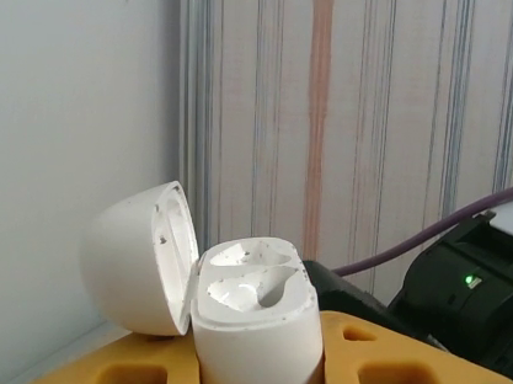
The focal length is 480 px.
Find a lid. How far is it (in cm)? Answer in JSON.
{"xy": [138, 251], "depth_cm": 7.1}
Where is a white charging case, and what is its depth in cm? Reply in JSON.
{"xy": [247, 294], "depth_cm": 7.3}
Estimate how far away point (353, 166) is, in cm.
82.4
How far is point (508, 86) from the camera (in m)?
0.705
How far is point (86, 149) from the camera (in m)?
0.796
